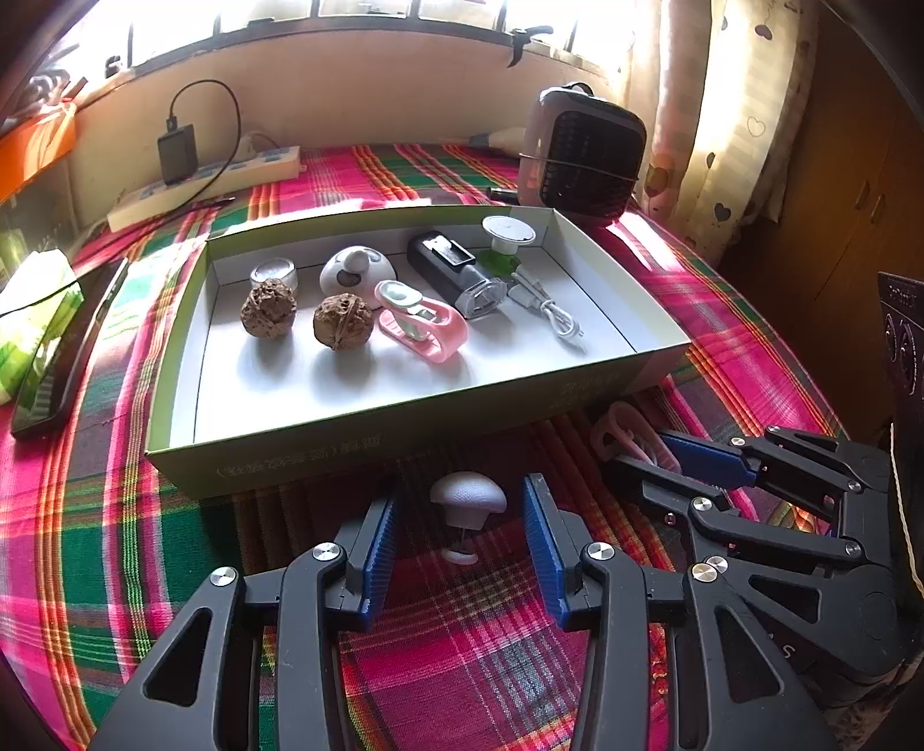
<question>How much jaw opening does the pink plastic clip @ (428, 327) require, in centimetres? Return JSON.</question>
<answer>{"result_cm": 2.5}</answer>
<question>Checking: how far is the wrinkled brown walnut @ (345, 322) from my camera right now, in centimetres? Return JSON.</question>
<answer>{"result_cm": 14.5}</answer>
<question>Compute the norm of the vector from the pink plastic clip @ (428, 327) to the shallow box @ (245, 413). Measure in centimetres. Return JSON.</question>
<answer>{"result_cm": 8.9}</answer>
